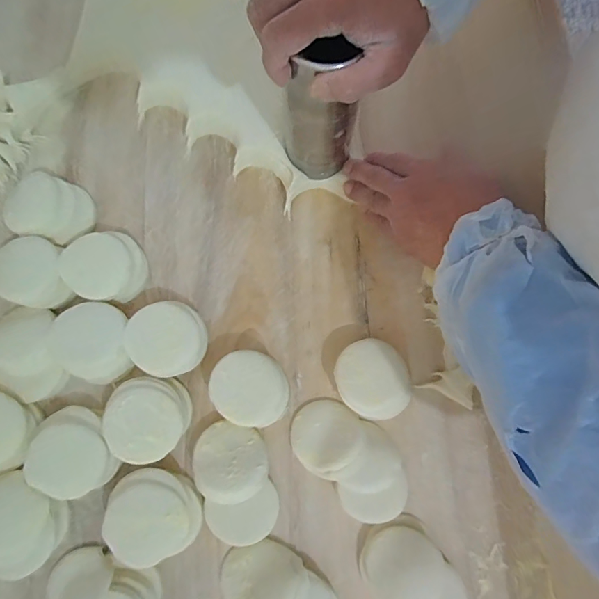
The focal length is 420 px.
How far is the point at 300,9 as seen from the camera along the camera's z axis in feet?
0.801

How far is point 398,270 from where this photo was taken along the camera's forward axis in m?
0.416

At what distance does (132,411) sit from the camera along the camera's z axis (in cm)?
32.8

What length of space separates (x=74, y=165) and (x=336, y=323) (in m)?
0.300

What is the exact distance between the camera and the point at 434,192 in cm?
31.9

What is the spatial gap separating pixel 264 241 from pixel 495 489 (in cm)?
30.6

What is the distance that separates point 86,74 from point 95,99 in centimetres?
2.7

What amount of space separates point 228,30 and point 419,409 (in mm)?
423

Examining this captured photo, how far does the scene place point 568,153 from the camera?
227 millimetres

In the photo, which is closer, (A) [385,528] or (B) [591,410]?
(B) [591,410]

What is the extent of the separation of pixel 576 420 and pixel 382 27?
0.234m

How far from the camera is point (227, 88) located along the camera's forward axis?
41.9 centimetres

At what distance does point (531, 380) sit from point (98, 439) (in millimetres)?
310

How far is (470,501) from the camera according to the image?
1.172ft

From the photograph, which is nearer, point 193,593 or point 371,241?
point 193,593

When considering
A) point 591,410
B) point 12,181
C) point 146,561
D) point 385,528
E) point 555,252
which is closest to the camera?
point 591,410

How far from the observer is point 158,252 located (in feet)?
1.313

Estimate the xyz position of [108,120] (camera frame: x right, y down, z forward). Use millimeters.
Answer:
(-196, -184, 437)

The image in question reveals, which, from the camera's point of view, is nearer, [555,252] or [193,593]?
[555,252]

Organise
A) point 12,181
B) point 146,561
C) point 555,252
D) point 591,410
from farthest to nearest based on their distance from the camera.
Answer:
1. point 12,181
2. point 146,561
3. point 555,252
4. point 591,410

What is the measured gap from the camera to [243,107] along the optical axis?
41.1 cm

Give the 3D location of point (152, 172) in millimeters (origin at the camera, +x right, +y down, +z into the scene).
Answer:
(-148, -128, 426)

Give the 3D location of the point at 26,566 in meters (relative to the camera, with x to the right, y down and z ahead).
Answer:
(-0.204, 0.199, 0.312)
